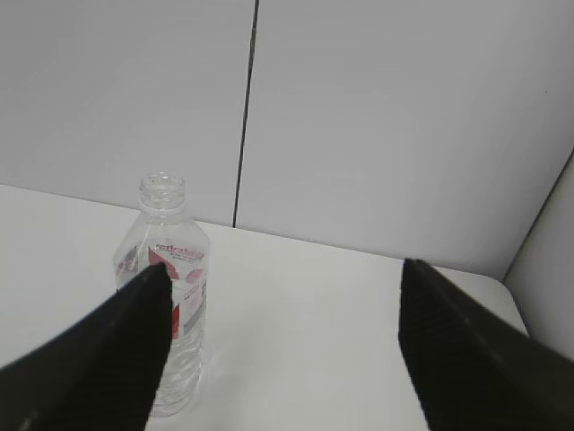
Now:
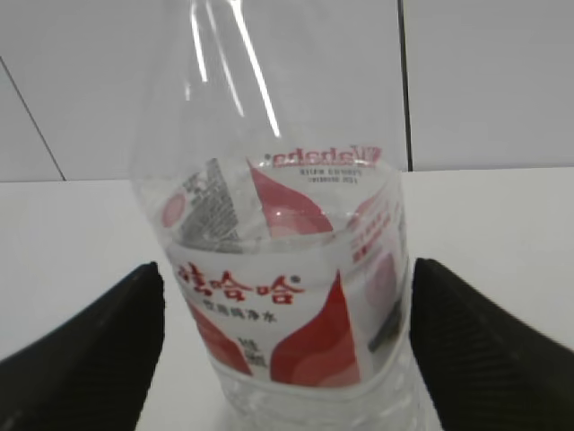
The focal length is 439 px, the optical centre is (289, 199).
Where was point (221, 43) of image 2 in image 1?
[125, 123]
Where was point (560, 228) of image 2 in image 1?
[297, 278]
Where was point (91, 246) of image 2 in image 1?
out of view
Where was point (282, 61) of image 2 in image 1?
[165, 145]
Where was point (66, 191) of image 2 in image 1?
out of view
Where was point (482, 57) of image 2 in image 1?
[280, 178]
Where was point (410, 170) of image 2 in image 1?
[233, 226]
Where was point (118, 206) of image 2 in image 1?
[12, 210]
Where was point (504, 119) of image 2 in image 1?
[287, 211]
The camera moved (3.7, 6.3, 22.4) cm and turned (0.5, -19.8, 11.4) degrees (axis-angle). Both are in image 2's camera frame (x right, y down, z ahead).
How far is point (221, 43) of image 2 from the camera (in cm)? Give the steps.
In image 1: (125, 123)
Lens distortion: small
Without the rotation = (125, 123) rotated by (-0.5, 19.8, -11.4) degrees = (273, 149)
Disparity in y = 149 - 43 = 106 px
Pixels from centre = 149 - 199 = -50 px
Depth = (focal length · move down - pixels from centre · move ahead) / disparity = (439 · 6.3 - (-50) · 22.4) / 106 = (2765.7 - (-1120)) / 106 = 3885.7 / 106 = 36.7 cm
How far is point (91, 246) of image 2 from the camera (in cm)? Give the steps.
In image 1: out of view, so can't triangulate
Depth ≈ 40.4 cm
